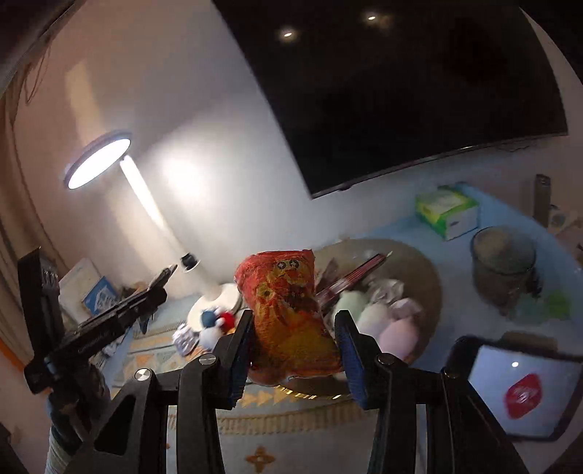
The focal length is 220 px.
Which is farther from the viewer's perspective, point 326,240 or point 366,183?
point 326,240

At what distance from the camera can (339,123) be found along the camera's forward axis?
31.9cm

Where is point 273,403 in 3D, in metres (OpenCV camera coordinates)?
(-0.029, 0.205, 0.268)

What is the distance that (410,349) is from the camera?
193mm

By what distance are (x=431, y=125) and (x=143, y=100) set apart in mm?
623

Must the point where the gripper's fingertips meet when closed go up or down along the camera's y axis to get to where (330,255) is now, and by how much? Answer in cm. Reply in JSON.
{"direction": "up", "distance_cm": 4.0}

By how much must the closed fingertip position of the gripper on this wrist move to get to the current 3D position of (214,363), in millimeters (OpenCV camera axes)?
(-29, 0, -60)

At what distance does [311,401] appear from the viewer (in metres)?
0.25

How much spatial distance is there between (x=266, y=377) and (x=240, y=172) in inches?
17.83

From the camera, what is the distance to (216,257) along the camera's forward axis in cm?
57.2

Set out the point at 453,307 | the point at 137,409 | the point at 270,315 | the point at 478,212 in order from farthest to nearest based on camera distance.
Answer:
the point at 478,212 → the point at 453,307 → the point at 270,315 → the point at 137,409

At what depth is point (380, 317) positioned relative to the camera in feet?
0.76

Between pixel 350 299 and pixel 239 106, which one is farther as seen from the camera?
pixel 239 106

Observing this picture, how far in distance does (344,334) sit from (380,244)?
0.29 metres

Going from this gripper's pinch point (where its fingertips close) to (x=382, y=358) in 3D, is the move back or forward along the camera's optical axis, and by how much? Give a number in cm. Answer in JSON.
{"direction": "back", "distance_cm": 6.0}

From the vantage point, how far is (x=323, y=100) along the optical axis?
298mm

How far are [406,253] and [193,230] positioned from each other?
1.585 ft

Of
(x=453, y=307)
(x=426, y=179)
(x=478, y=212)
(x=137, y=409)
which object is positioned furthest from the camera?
(x=426, y=179)

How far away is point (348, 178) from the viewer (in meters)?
0.37

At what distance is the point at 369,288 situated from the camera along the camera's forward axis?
0.958 ft

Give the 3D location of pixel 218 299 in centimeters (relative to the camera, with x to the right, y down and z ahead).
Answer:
(-18.4, 10.4, 52.2)

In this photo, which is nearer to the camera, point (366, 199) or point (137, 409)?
point (137, 409)

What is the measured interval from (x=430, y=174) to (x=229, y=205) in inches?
19.50

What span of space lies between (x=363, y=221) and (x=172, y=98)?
542mm

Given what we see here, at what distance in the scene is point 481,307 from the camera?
23.8 centimetres

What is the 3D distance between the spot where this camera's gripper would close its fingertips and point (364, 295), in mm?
165

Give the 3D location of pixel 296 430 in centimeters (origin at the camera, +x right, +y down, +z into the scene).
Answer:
(0.2, 21.8, 22.1)
